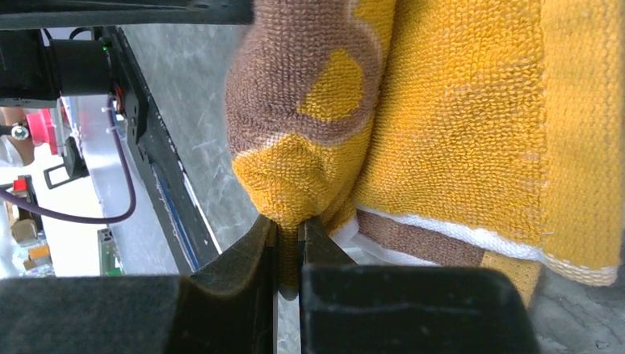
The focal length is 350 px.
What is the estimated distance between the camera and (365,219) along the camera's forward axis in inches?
5.89

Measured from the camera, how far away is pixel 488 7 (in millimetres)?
85

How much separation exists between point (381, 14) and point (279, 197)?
65 millimetres

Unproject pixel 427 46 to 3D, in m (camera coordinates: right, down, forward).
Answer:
(0.033, -0.037, 0.099)

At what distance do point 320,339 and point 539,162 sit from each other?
84 millimetres

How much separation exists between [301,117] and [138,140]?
0.350m

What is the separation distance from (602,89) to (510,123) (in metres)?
0.020

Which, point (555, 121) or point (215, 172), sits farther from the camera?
point (215, 172)

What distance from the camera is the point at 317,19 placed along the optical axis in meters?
0.097

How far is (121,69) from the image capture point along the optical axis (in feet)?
1.271

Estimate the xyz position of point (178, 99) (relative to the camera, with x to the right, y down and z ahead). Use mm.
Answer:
(-116, -66, 298)

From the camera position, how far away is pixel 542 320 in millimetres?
105

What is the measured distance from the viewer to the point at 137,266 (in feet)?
1.860

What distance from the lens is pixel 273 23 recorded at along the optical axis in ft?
0.328

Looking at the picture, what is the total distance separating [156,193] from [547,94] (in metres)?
0.382

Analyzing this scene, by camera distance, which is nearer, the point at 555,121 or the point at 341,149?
the point at 555,121

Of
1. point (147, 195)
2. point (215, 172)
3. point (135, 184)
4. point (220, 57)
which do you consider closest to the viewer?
point (220, 57)

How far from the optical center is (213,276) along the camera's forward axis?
7.5 centimetres

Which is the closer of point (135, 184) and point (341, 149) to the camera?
point (341, 149)

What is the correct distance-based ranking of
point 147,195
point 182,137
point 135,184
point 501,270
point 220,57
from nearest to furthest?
point 501,270
point 220,57
point 182,137
point 147,195
point 135,184

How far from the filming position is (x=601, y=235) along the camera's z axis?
0.083 meters

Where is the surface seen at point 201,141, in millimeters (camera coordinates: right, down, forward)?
(-89, -29, 277)

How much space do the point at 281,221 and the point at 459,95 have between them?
2.60 inches
